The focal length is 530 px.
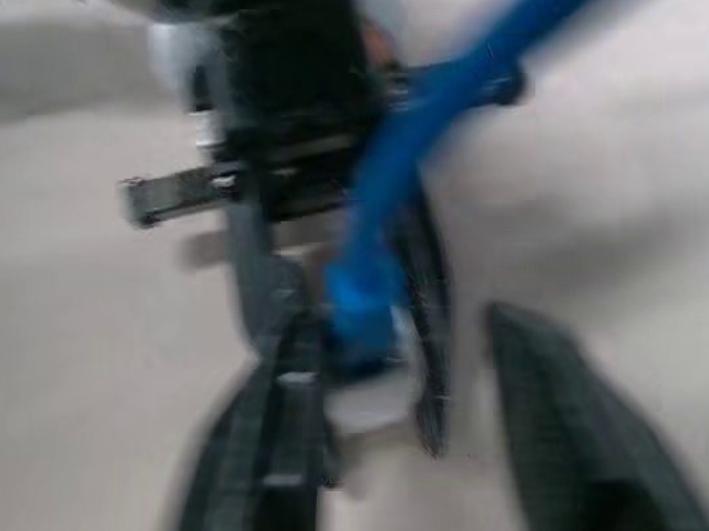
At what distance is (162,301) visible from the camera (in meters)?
0.149

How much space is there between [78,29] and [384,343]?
0.221m

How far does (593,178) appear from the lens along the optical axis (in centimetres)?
16.1

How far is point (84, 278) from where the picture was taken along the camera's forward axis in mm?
155

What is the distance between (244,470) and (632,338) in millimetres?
110

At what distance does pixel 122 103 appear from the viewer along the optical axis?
0.200 m

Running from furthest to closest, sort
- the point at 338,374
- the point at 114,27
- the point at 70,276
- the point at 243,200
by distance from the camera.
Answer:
the point at 114,27, the point at 70,276, the point at 243,200, the point at 338,374

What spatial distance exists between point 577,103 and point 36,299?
0.185 meters

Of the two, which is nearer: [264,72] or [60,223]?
[264,72]

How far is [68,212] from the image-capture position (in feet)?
0.557

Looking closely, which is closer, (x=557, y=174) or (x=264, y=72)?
(x=264, y=72)

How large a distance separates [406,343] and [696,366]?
0.267 ft

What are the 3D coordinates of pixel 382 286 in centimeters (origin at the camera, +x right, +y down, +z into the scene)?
(0.5, 0.4, 8.9)

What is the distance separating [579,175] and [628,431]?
0.374 ft

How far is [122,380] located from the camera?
0.450 ft

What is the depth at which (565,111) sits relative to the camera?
0.177 meters

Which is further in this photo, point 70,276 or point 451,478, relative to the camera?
point 70,276

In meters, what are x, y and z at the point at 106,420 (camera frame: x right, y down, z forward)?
(-0.063, 0.039, 0.132)

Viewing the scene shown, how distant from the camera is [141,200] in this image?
0.137m

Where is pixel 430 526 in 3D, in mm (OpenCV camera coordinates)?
(15, 50, 100)

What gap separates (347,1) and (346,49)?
0.034ft

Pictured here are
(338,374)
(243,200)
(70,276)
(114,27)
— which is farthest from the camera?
(114,27)

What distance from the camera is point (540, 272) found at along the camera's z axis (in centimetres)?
14.4
